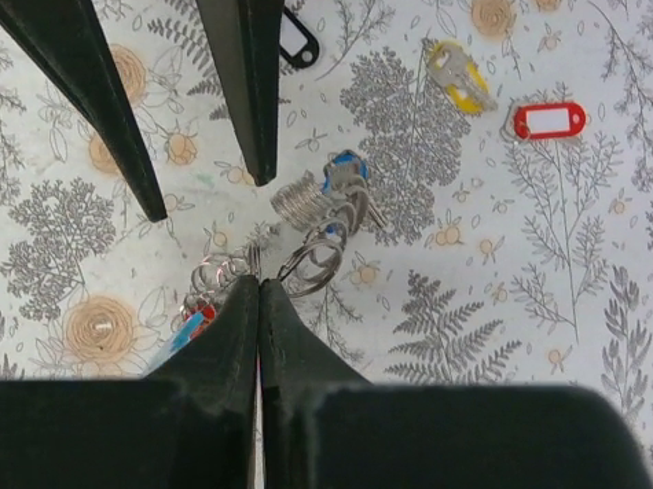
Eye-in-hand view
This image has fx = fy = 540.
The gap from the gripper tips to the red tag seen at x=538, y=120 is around 0.270 m.
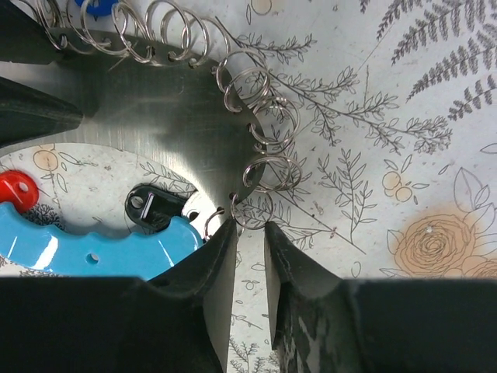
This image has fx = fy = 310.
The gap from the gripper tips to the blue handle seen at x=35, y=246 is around 0.115 m.
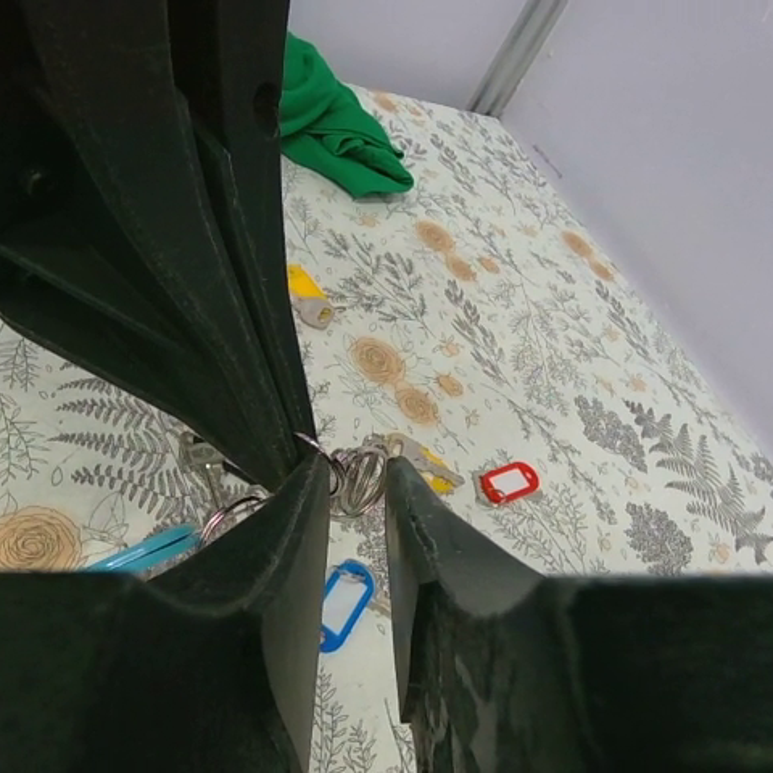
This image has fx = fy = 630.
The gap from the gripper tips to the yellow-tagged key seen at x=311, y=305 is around 0.287 m.
